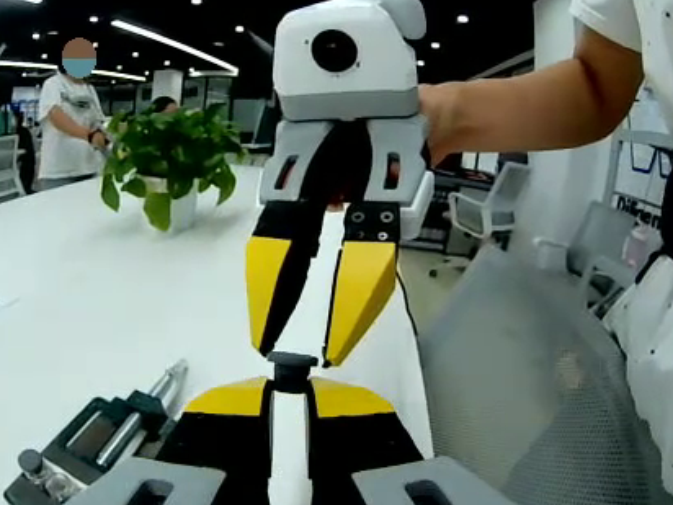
- What's the range from the camera to point (543, 172), in centimetres? Digits only.
= 218.3
- how far is it point (466, 20) to point (23, 226)
Report lengths in centimetres. Digits only.
= 518.2
- Based on this photo, what's the distance between point (484, 231) and point (133, 157), in centimetres? Digits only.
= 218.7
- Depth reading at point (484, 231), in centimetres? Digits only.
= 224.7
- which is nearer, point (133, 157) or point (182, 322)
= point (182, 322)
